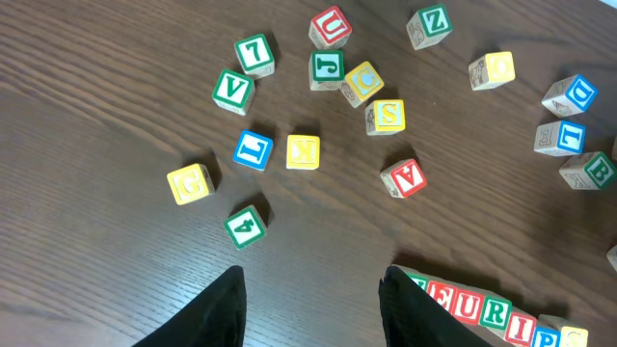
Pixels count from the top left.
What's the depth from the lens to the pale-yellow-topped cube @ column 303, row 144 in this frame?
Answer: Roughly 29.3 cm.
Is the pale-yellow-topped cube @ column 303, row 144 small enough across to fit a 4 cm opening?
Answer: Yes.
